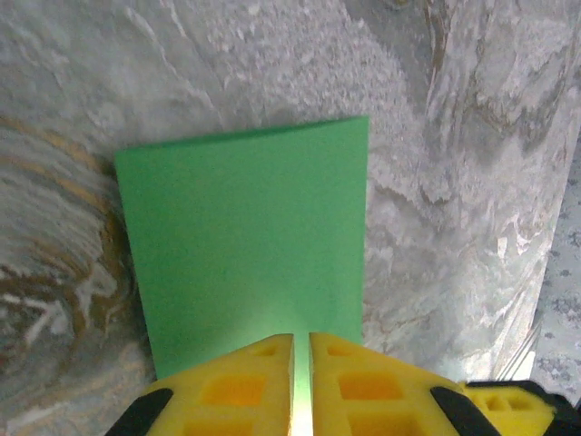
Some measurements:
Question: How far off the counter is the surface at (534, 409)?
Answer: About 0.069 meters.

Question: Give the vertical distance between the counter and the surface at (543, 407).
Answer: About 0.071 meters.

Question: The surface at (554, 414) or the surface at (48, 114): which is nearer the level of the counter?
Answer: The surface at (48, 114).

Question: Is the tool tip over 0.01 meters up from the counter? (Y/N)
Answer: Y.

